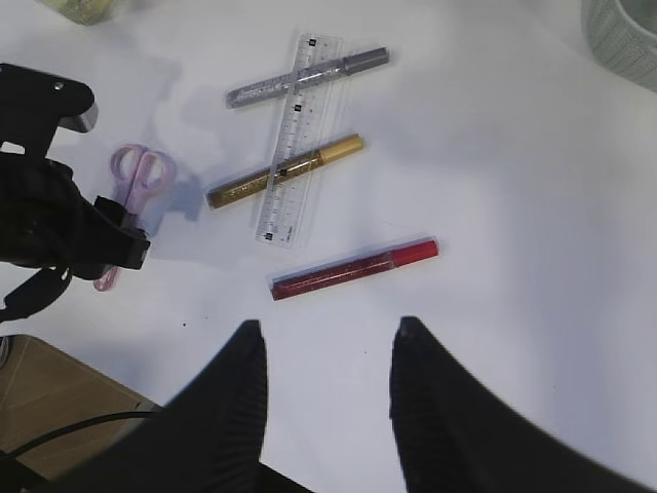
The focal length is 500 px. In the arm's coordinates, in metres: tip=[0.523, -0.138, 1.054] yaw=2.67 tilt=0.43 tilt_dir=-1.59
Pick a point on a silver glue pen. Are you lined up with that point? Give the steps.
Silver glue pen: pixel (309, 75)
Spot straight below the gripper: (388, 246)
Offset right in the image: about -0.060 m
Offset up in the image: about 0.130 m
Image right, in the arm's axes = (cos(yaw), sin(yaw)) = (cos(2.67), sin(2.67)) = (-0.891, 0.454)
Image up, in the arm's axes = (-sin(yaw), cos(yaw)) = (-0.454, -0.891)
Move = offset right * image right + offset up * image up = -0.060 * (-0.891, 0.454) + 0.130 * (-0.454, -0.891) = (-0.006, -0.143) m
New position = tip + move = (0.523, -0.138) + (-0.006, -0.143) = (0.517, -0.281) m
Length of the move = sqrt((-0.006)^2 + (-0.143)^2) = 0.143 m
Lined up (within 0.02 m)? 0.143 >= 0.02, so no
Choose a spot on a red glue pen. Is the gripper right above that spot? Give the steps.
Red glue pen: pixel (354, 267)
Spot straight below the gripper: (388, 246)
Offset right in the image: about -0.025 m
Offset up in the image: about -0.015 m
Image right, in the arm's axes = (cos(yaw), sin(yaw)) = (cos(2.67), sin(2.67)) = (-0.891, 0.454)
Image up, in the arm's axes = (-sin(yaw), cos(yaw)) = (-0.454, -0.891)
Move = offset right * image right + offset up * image up = -0.025 * (-0.891, 0.454) + (-0.015) * (-0.454, -0.891) = (0.029, 0.002) m
New position = tip + move = (0.523, -0.138) + (0.029, 0.002) = (0.552, -0.136) m
Length of the move = sqrt(0.029^2 + 0.002^2) = 0.029 m
Lined up (within 0.02 m)? 0.029 >= 0.02, so no
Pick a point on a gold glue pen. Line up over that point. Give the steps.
Gold glue pen: pixel (282, 171)
Spot straight below the gripper: (388, 246)
Offset right in the image: about -0.080 m
Offset up in the image: about 0.058 m
Image right, in the arm's axes = (cos(yaw), sin(yaw)) = (cos(2.67), sin(2.67)) = (-0.891, 0.454)
Image up, in the arm's axes = (-sin(yaw), cos(yaw)) = (-0.454, -0.891)
Move = offset right * image right + offset up * image up = -0.080 * (-0.891, 0.454) + 0.058 * (-0.454, -0.891) = (0.045, -0.088) m
New position = tip + move = (0.523, -0.138) + (0.045, -0.088) = (0.568, -0.226) m
Length of the move = sqrt(0.045^2 + (-0.088)^2) = 0.099 m
Lined up to begin with (within 0.02 m)? 0.099 >= 0.02, so no
